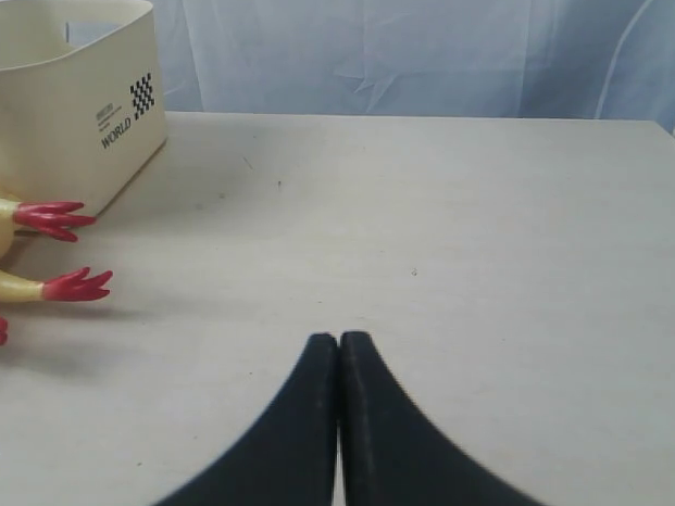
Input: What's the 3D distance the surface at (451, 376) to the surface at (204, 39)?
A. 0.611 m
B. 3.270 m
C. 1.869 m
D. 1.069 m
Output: A. 0.611 m
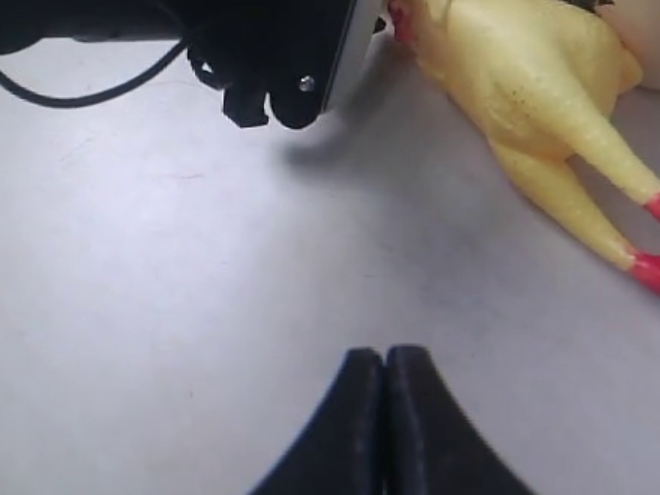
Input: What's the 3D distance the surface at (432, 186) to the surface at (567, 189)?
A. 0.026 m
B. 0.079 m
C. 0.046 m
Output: B. 0.079 m
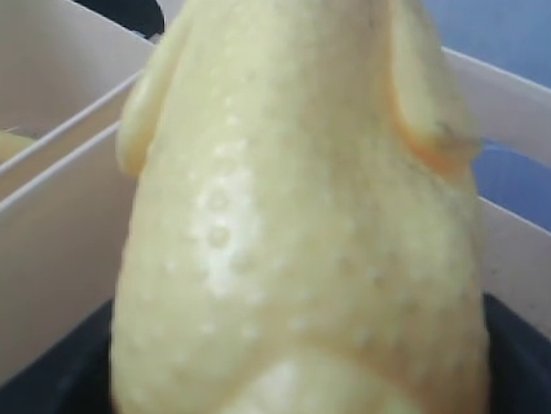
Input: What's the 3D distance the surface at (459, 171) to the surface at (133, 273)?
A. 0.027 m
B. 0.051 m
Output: B. 0.051 m
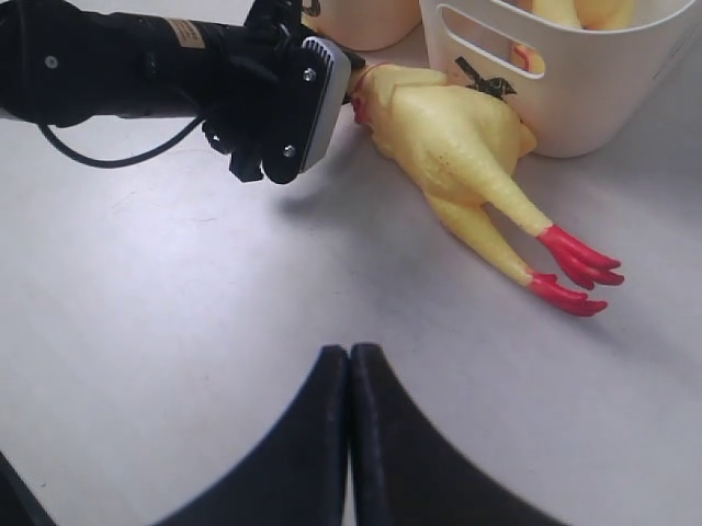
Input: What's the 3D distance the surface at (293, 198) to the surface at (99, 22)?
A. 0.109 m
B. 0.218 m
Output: B. 0.218 m
